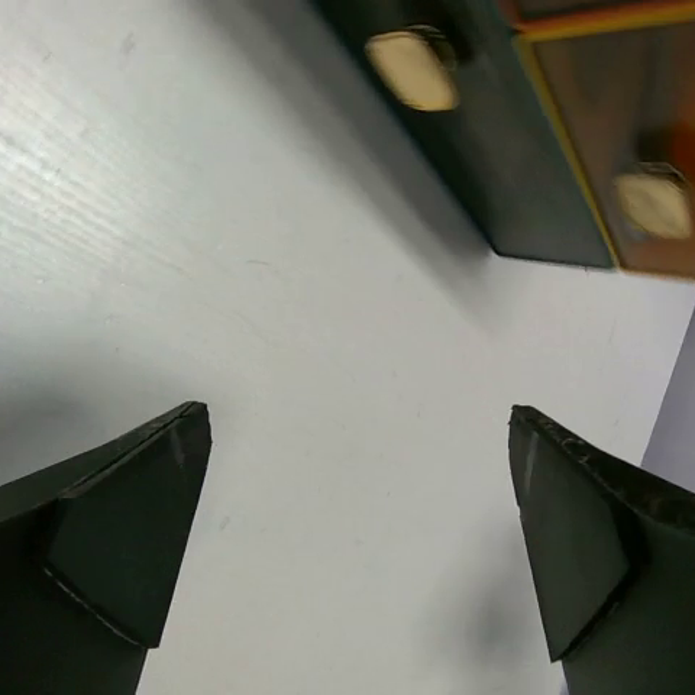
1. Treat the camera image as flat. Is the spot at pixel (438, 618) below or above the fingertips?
below
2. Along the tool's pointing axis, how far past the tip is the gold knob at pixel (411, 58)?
about 14 cm
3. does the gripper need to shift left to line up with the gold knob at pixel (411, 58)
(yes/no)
no
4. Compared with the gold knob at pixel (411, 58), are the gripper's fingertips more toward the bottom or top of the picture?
bottom
